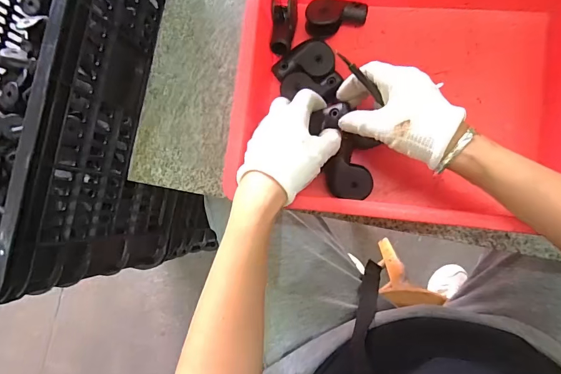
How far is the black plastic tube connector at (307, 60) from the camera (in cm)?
44.2
